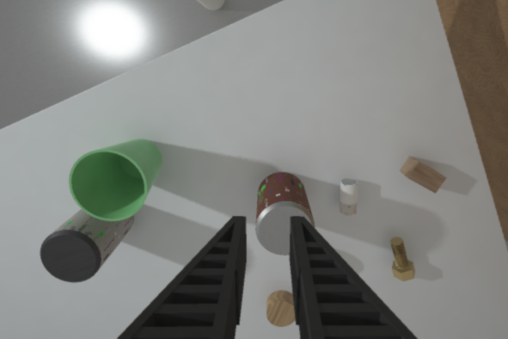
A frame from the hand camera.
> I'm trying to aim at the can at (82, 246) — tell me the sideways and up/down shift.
0.229 m to the left / 0.164 m down
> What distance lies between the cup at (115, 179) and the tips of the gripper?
0.413 m
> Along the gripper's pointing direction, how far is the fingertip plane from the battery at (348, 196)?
0.340 m
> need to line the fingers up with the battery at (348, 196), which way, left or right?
right
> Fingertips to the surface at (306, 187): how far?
0.394 m
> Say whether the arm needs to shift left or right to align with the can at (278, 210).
right
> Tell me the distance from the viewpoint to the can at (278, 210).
0.384 m
